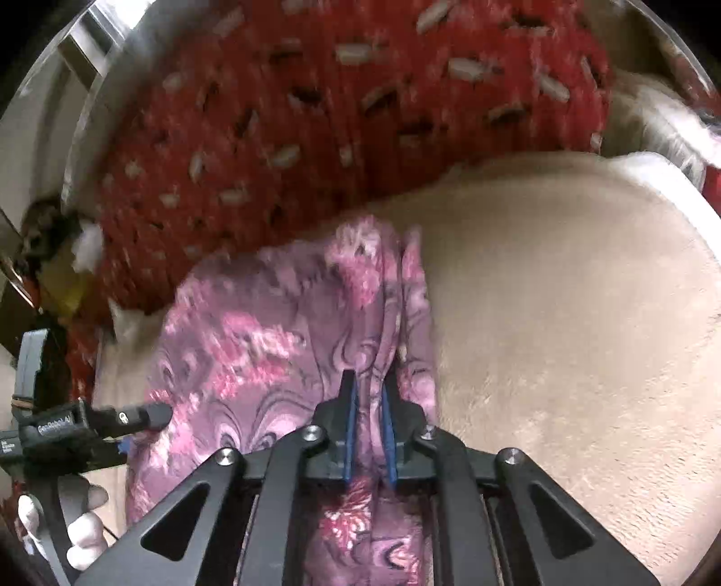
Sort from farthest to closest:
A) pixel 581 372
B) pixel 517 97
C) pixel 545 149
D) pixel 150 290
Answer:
pixel 150 290, pixel 545 149, pixel 517 97, pixel 581 372

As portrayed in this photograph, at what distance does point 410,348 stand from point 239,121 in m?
0.270

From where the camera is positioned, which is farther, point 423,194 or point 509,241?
point 423,194

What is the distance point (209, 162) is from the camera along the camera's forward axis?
25.0cm

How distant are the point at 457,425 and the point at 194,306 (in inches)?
7.25

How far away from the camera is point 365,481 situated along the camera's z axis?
0.084 m

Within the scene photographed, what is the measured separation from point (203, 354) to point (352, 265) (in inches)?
4.04

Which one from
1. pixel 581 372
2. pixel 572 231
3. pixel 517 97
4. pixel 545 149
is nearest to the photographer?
pixel 581 372

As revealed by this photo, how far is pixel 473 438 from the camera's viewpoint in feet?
0.308

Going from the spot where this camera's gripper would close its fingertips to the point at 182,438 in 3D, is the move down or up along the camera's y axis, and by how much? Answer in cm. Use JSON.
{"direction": "down", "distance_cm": 3.8}

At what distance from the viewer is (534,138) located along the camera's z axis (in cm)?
19.4

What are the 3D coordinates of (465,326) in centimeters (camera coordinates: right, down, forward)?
(4.7, 1.0, 12.3)

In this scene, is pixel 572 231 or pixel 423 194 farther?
pixel 423 194

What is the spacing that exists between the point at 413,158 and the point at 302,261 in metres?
0.169

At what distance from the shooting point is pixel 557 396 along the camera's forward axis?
8.4cm

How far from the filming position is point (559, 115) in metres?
0.167

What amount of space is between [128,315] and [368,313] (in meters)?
0.737

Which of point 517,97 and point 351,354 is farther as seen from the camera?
point 517,97

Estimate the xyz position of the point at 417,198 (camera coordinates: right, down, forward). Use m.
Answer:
(0.040, -0.081, 0.197)

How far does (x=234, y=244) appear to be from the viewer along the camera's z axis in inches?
13.82

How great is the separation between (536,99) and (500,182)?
120mm

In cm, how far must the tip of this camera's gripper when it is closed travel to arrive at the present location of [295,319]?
4.6

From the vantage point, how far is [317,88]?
188 millimetres

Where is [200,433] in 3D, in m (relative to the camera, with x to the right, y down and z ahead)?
(-0.086, 0.067, 0.115)

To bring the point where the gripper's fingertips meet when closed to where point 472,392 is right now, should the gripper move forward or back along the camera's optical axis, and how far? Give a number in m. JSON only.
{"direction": "back", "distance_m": 0.024}

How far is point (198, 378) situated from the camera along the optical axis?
0.134 metres

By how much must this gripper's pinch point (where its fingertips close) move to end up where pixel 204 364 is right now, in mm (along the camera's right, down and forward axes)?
(-93, -3, 8)
